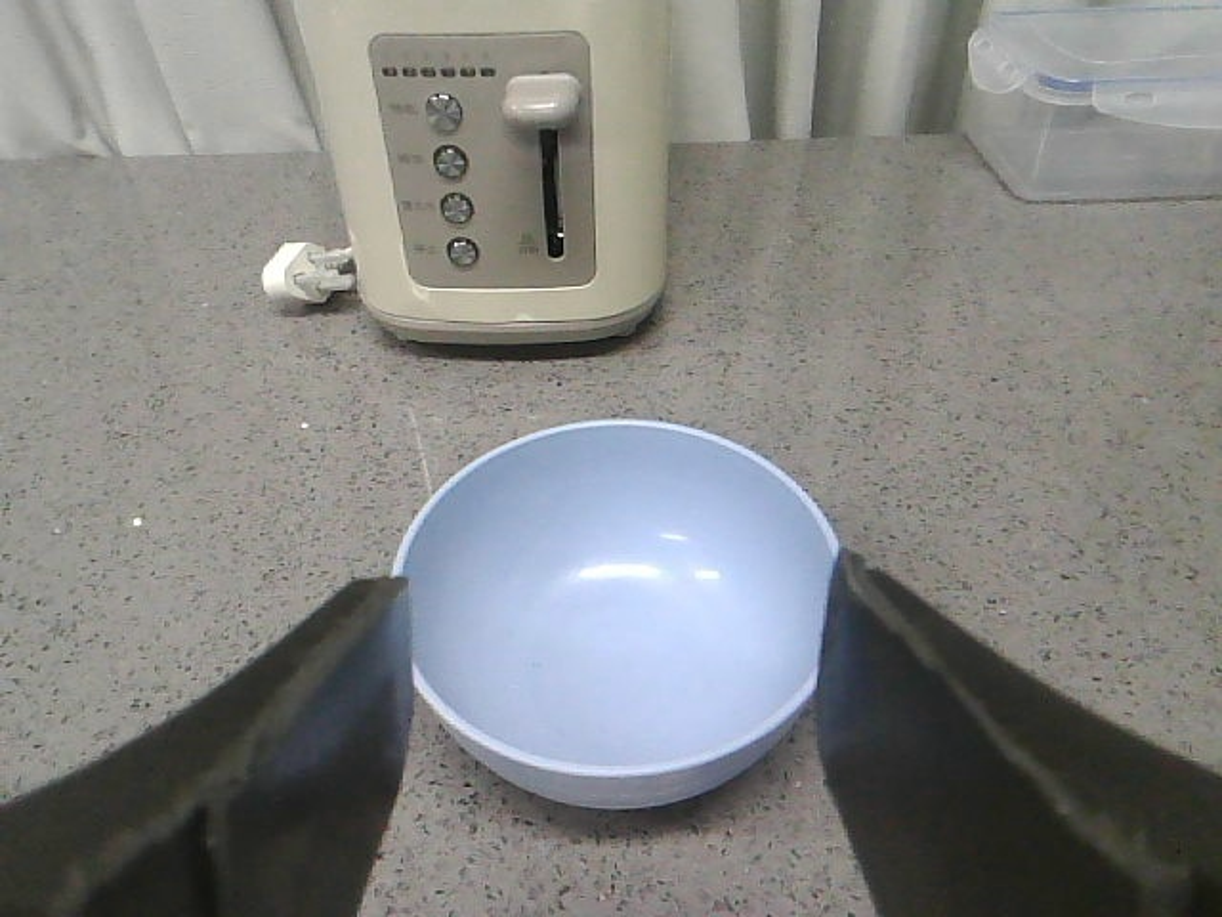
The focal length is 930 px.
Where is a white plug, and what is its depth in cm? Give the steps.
Location: (302, 272)
Opposite edges: (308, 243), (308, 302)
Apparent size = 302 - 243 = 59 px
Actual size ≈ 3.0 cm
Depth = focal length · actual size / apparent size = 930 · 3.0 / 59 = 47.3 cm
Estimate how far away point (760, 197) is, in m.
0.58
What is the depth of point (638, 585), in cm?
33.6
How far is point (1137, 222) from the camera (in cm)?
54.1
